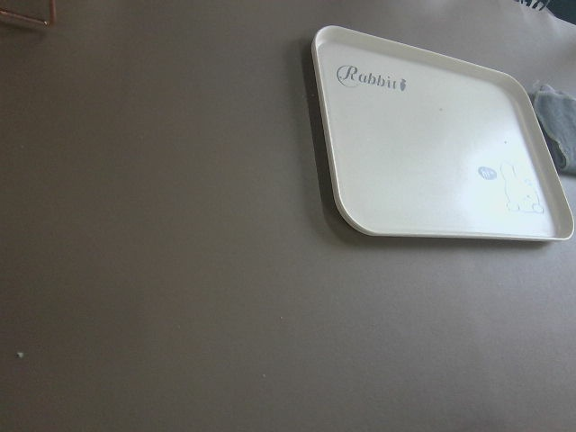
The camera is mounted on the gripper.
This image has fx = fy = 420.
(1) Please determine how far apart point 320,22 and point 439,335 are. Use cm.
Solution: 32.4 centimeters
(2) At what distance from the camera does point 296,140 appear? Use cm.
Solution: 36.0 centimeters
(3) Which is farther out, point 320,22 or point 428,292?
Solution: point 320,22
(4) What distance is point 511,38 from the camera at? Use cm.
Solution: 58.9 centimeters
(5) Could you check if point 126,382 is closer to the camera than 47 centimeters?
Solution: yes
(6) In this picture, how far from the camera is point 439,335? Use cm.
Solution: 34.9 centimeters
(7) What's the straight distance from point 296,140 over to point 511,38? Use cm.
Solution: 42.8 centimeters
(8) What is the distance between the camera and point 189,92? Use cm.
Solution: 33.3 centimeters
